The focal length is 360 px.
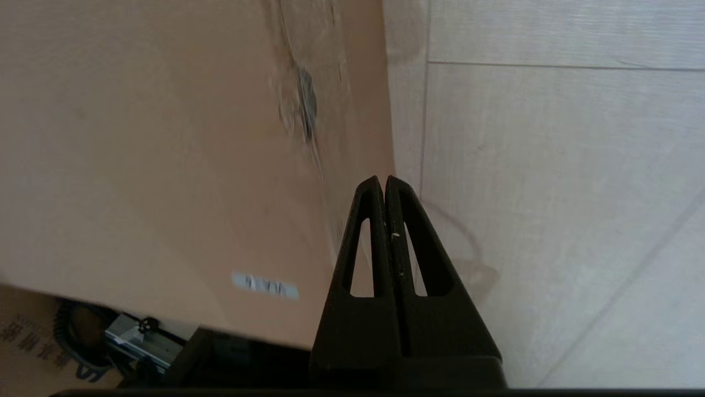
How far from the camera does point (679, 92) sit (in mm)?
209

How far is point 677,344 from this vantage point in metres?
0.376

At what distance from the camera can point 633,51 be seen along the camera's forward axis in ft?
0.660

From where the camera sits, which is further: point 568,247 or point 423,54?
point 568,247

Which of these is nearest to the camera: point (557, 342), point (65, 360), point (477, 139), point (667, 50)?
point (667, 50)

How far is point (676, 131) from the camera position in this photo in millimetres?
225

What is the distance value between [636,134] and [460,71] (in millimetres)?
124

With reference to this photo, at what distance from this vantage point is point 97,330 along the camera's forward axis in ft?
2.853

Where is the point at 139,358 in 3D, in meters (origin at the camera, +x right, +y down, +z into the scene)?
(-0.542, 0.400, 0.879)

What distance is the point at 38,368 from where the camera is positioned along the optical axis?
0.777 meters

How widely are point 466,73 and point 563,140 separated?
8.6 cm

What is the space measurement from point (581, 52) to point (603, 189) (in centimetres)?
11.5

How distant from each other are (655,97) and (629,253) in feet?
0.507

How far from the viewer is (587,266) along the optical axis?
330mm

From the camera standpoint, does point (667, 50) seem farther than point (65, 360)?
No

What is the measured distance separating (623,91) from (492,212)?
0.132m

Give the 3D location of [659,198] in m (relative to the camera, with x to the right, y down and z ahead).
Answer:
(0.227, -0.001, 0.262)

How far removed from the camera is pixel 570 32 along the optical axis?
0.203 meters

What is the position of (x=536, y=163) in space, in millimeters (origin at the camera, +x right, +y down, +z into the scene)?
(138, -27, 268)

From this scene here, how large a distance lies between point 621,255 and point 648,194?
0.073m

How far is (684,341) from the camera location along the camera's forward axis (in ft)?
1.209

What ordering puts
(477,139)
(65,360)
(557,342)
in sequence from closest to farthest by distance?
(477,139) < (557,342) < (65,360)
